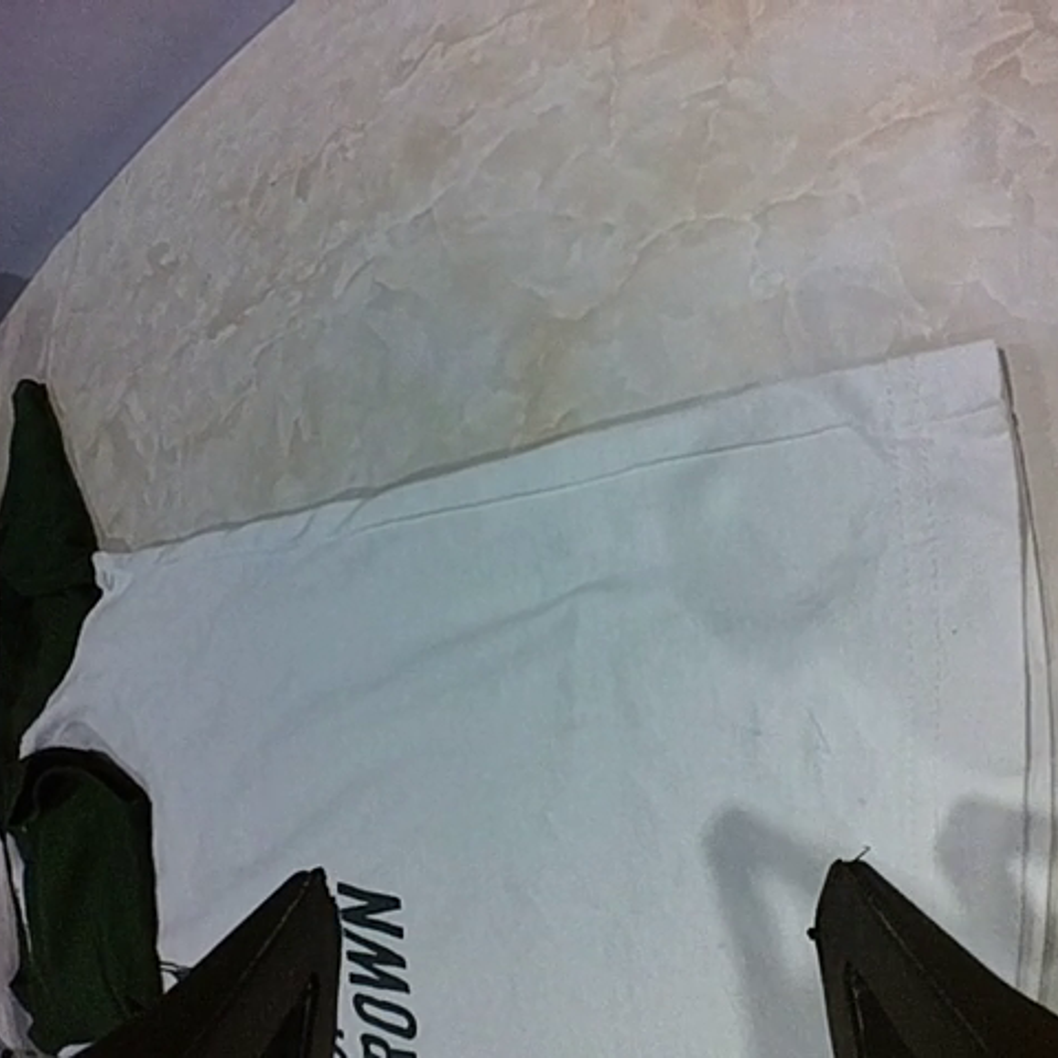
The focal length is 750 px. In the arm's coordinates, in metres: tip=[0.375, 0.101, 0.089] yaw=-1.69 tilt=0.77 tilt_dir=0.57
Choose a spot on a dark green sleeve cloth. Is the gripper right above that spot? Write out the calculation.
Dark green sleeve cloth: pixel (73, 814)
Spot straight below the gripper: (763, 792)
Gap right in the image ≈ -0.360 m
Gap up in the image ≈ -0.066 m
Image right, in the arm's axes = (cos(yaw), sin(yaw)) = (cos(-1.69), sin(-1.69)) = (-0.119, -0.993)
Image up, in the arm's axes = (-sin(yaw), cos(yaw)) = (0.993, -0.119)
Move = gap right × image right + gap up × image up = -0.360 × (-0.119, -0.993) + (-0.066) × (0.993, -0.119) = (-0.023, 0.365) m
Goal = tip + move = (0.375, 0.101) + (-0.023, 0.365) = (0.352, 0.466) m
Distance to move = √((-0.023)² + 0.365²) = 0.366 m
Lined up (within 0.02 m)? 0.366 ≥ 0.02, so no
